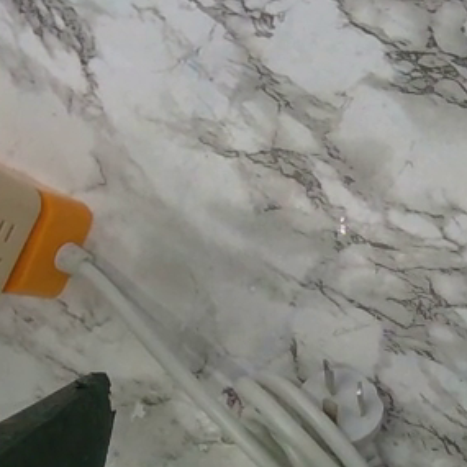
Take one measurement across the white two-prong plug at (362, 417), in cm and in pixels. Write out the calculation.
Actual span ≈ 2.0 cm
Endpoints: (344, 433), (382, 402)
Span in pixels = √((382 - 344)² + (433 - 402)²) = 49 px
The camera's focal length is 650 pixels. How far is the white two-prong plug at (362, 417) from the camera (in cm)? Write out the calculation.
Distance = focal length · actual span / span in pixels = 650 · 2.0 / 49 = 26.5 cm
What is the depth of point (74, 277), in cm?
30.6
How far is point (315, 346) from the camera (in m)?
0.281
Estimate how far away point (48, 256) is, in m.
0.284
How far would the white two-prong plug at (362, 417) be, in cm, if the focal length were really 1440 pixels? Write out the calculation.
Distance = focal length · actual span / span in pixels = 1440 · 2.0 / 49 = 58.8 cm
